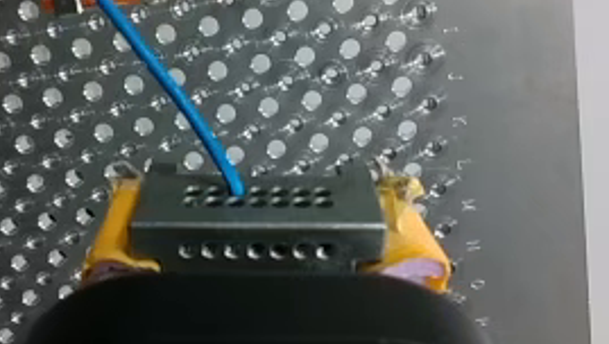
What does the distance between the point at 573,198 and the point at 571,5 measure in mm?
92

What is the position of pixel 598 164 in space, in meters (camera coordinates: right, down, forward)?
(0.144, -0.004, 0.345)

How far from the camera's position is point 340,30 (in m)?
0.311

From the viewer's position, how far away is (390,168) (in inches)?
12.84

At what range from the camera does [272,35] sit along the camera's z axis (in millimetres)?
310

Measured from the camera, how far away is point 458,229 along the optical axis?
0.346 meters

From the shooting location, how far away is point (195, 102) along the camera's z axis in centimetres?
31.7

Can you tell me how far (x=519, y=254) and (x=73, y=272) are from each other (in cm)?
22.7

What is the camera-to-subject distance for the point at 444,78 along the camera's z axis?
1.053 ft

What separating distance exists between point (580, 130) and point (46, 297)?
28.2 cm

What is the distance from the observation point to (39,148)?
1.065ft

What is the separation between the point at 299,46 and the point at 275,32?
1.3cm

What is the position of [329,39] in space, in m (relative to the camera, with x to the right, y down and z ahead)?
(0.011, -0.060, 0.311)

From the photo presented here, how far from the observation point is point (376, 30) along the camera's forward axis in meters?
0.311

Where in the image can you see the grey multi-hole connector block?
(209, 225)
